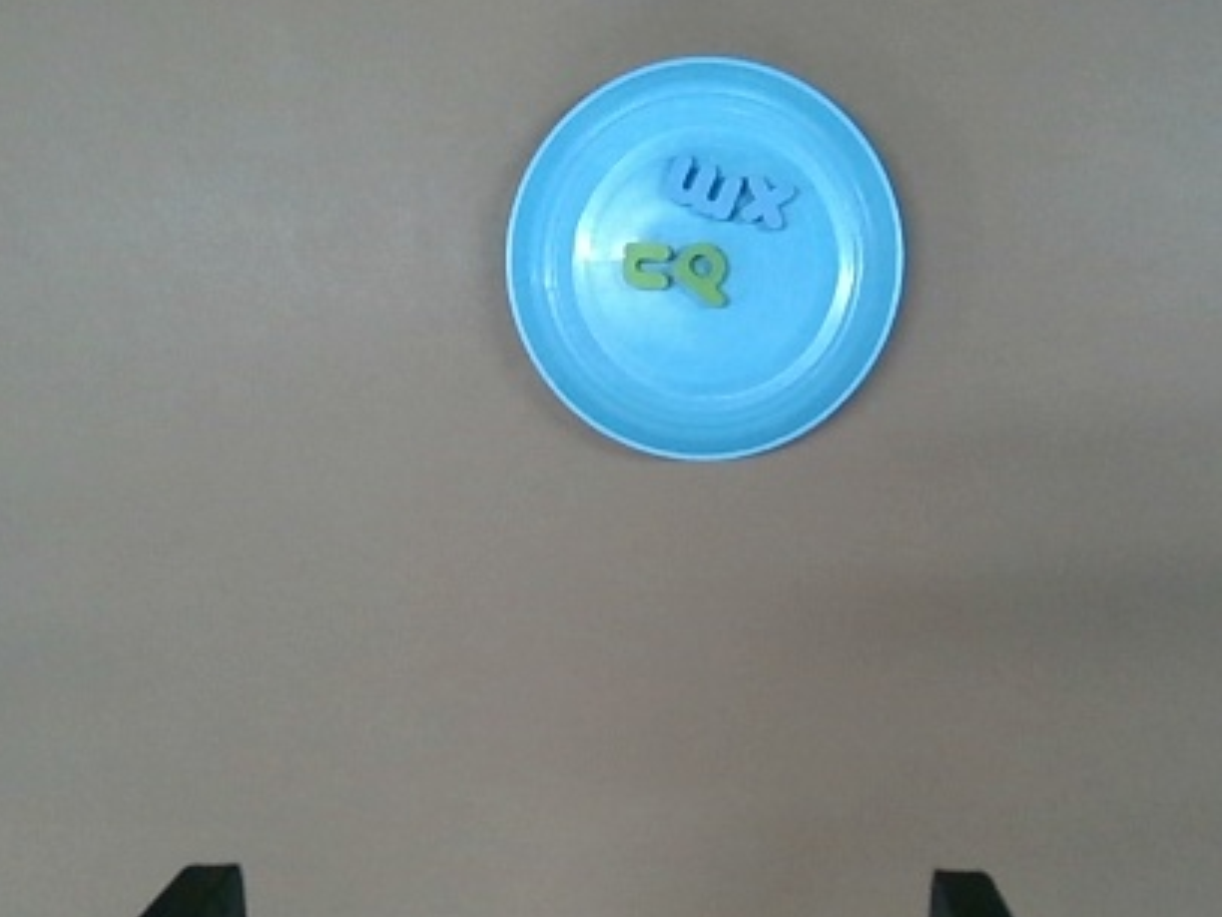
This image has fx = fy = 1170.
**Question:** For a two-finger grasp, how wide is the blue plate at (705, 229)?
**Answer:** Looks like 0.199 meters.

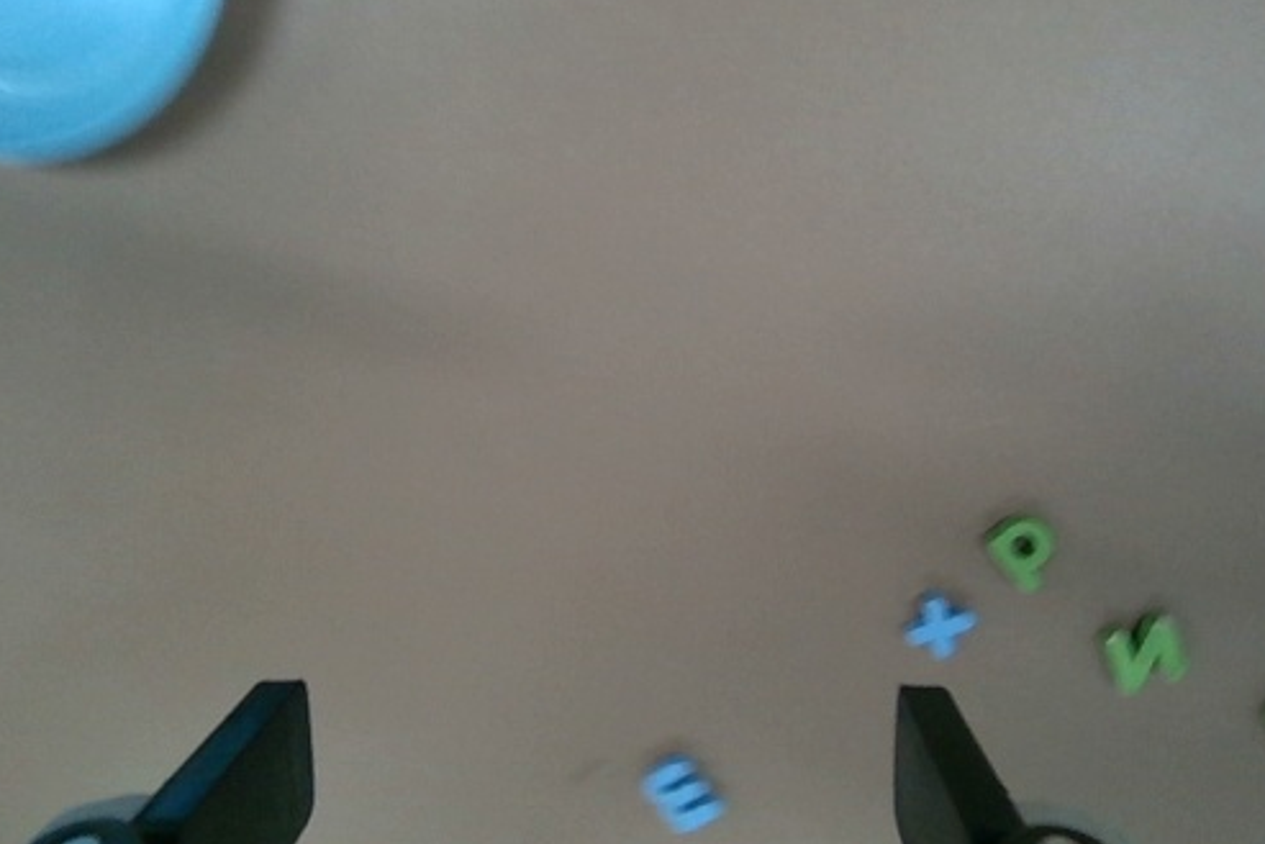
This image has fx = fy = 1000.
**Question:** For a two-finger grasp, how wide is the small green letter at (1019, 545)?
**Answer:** Looks like 0.029 meters.

